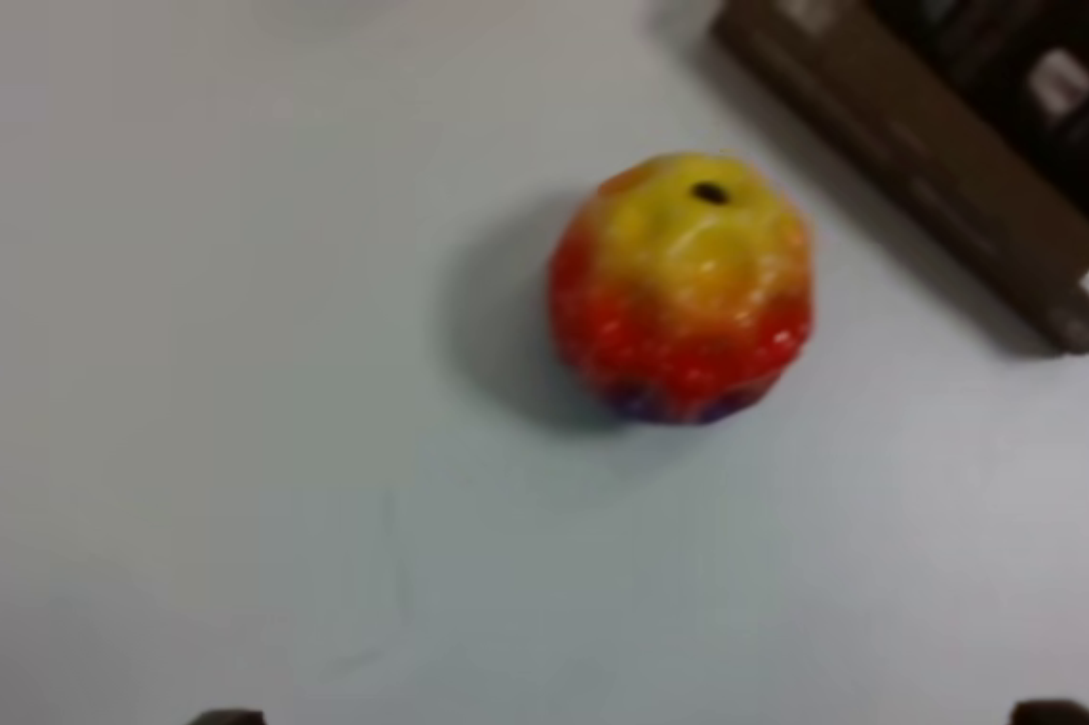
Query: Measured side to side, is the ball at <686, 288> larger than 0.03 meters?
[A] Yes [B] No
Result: A
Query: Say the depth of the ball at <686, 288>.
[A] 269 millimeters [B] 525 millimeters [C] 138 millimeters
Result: A
